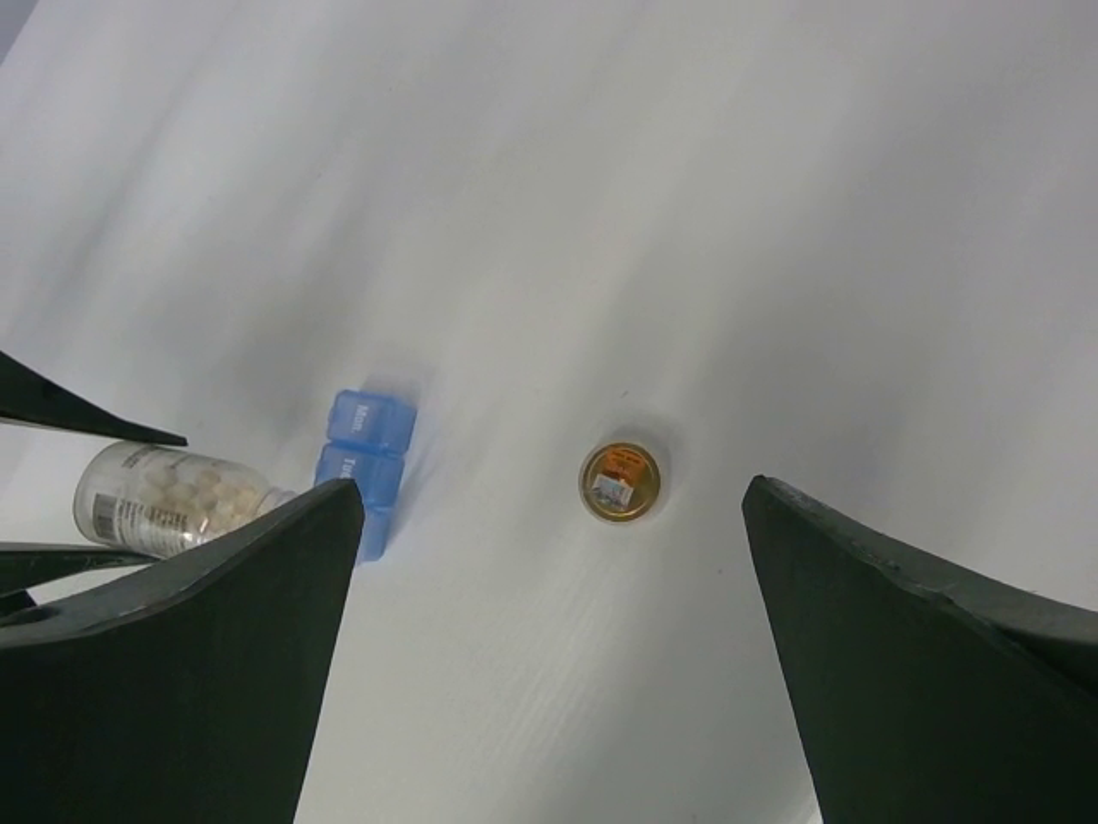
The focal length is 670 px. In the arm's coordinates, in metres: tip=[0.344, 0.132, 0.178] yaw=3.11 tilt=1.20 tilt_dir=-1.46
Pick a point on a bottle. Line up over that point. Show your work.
Bottle: pixel (158, 502)
Going straight down, the gripper lands at: (685, 549)
Error right in the image: about -0.215 m
Error up in the image: about 0.021 m
Image right, in the arm's axes = (cos(yaw), sin(yaw)) = (cos(3.11), sin(3.11)) = (-1.000, 0.032)
Image up, in the arm's axes = (-sin(yaw), cos(yaw)) = (-0.032, -1.000)
Move = error right * image right + error up * image up = -0.215 * (-1.000, 0.032) + 0.021 * (-0.032, -1.000) = (0.214, -0.028) m
Goal = tip + move = (0.344, 0.132) + (0.214, -0.028) = (0.558, 0.104) m
Distance to move = sqrt(0.214^2 + (-0.028)^2) = 0.216 m
Lined up to begin with (within 0.02 m)? 0.216 >= 0.02, so no
